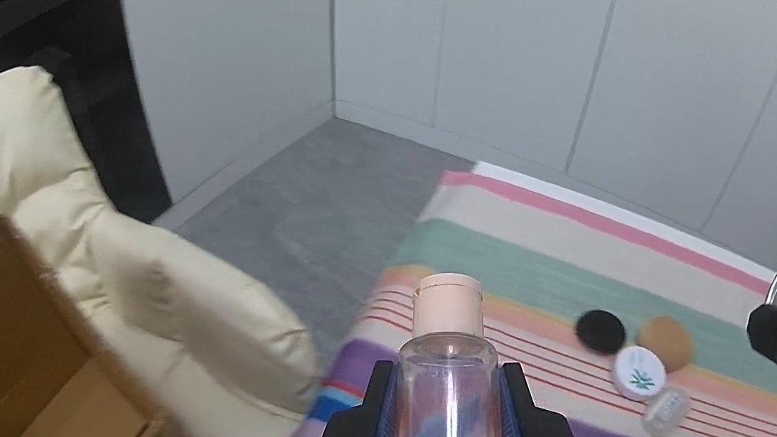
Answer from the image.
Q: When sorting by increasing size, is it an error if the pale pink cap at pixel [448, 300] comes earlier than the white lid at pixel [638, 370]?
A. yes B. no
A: B
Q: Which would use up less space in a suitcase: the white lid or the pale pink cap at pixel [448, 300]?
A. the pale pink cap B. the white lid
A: A
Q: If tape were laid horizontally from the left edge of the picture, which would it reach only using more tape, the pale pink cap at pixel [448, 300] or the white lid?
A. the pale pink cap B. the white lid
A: B
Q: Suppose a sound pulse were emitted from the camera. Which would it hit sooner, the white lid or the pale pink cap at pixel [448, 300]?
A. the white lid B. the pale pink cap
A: B
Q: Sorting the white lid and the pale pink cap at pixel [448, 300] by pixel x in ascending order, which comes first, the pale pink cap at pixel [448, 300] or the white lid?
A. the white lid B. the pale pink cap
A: B
